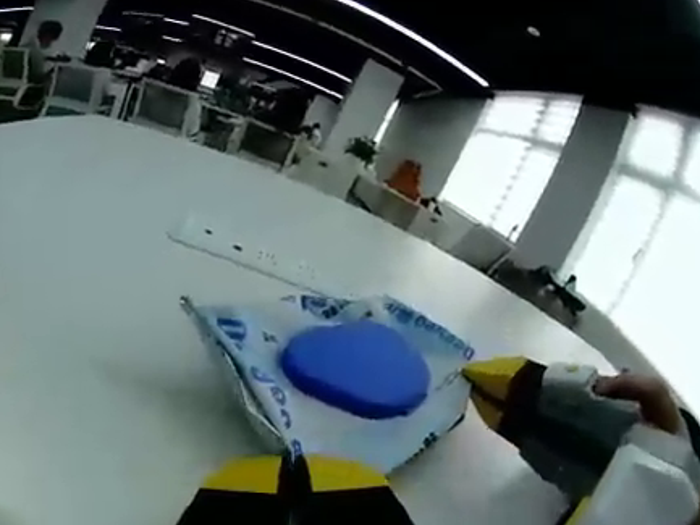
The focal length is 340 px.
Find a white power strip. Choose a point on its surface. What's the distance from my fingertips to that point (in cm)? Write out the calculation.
Where the fingertips would meet: pixel (294, 427), depth ≈ 12.4 cm
White power strip: pixel (198, 233), depth ≈ 32.8 cm
Forward = object depth − fingertip depth = 32.8 − 12.4 = 20.4 cm
Right of the fingertips ≈ -10.0 cm
Down from the fingertips ≈ -11.3 cm
Straight-line distance = √(forward² + right² + down²) = √(20.4² + (-10.0)² + (-11.3)²) = 25.4 cm
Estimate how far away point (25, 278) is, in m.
0.162
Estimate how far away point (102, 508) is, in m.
0.091
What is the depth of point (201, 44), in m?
2.727
